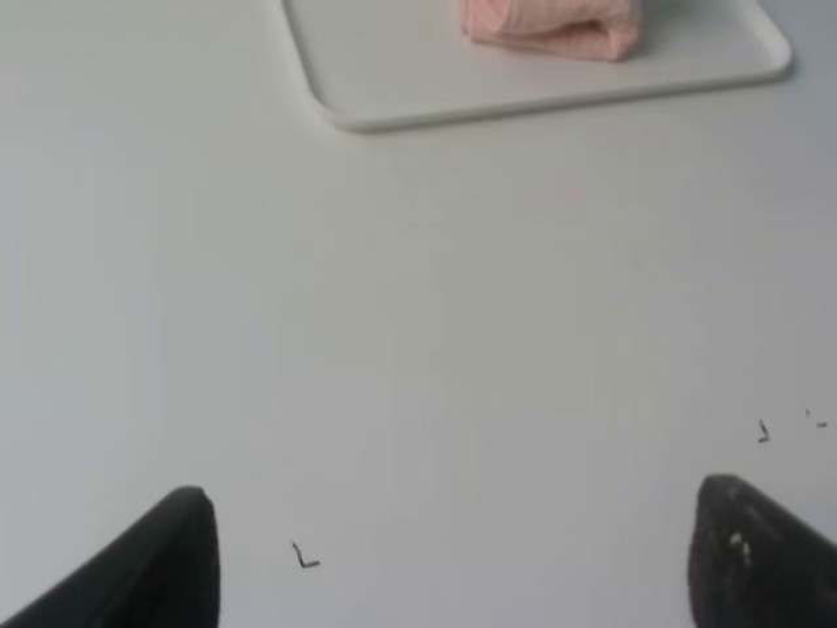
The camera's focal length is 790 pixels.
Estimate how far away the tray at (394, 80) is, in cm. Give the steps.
Physical size: about 37.8 cm
Opposite edges: (304, 66), (790, 66)
Apparent size = 790 - 304 = 486 px
Distance from the camera = focal length * physical size / apparent size = 790 * 37.8 / 486 = 61.4 cm
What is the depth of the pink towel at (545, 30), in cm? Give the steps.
Physical size: about 12.9 cm
Opposite edges: (462, 30), (640, 30)
Apparent size = 640 - 462 = 178 px
Distance from the camera = focal length * physical size / apparent size = 790 * 12.9 / 178 = 57.3 cm
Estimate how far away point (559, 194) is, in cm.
52.4
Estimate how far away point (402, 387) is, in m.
0.420
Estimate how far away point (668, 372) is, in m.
0.452
